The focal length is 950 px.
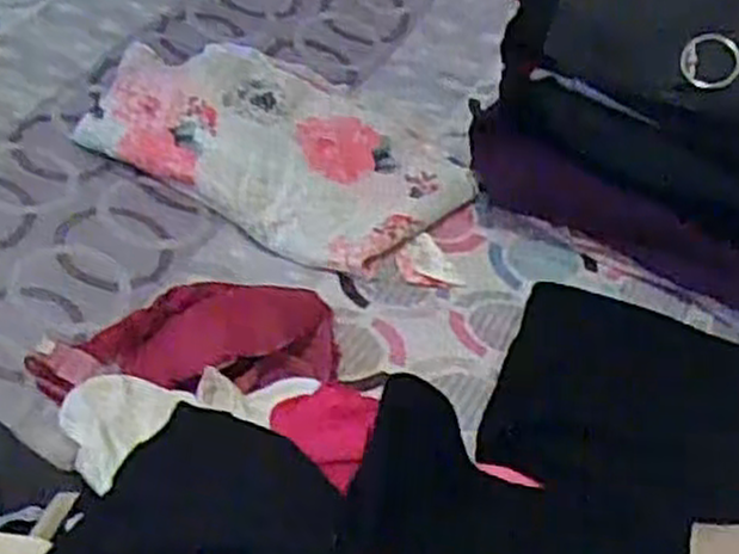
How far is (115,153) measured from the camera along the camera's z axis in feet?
3.040

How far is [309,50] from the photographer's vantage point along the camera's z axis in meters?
1.123

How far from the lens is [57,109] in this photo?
100.2 centimetres

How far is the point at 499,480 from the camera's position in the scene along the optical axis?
2.365 feet

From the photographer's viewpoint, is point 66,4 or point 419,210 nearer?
point 419,210

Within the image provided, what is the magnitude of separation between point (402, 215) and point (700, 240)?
26.9cm

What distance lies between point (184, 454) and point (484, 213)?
435 millimetres

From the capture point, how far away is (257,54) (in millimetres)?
1056

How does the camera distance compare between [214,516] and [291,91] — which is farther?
[291,91]

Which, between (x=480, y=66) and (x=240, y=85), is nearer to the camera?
(x=240, y=85)

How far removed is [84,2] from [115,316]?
48.7 cm

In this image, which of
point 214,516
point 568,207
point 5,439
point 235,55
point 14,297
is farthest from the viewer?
point 235,55

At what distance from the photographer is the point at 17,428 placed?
71.4 centimetres

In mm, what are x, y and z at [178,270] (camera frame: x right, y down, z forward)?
(-173, -6, 856)

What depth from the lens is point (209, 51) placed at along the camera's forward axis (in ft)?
3.417

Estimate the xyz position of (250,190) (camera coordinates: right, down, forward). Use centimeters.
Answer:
(-11.4, -8.3, 90.6)

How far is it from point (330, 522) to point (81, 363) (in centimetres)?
26.0

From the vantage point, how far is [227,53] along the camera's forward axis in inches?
40.90

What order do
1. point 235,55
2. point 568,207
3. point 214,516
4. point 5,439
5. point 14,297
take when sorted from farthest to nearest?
point 235,55
point 568,207
point 14,297
point 5,439
point 214,516

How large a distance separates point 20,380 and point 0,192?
0.733 ft

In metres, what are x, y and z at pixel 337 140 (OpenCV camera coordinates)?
(-0.032, -0.135, 0.935)

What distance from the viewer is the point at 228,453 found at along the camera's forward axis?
24.15 inches

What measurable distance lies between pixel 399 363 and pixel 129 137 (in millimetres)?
348
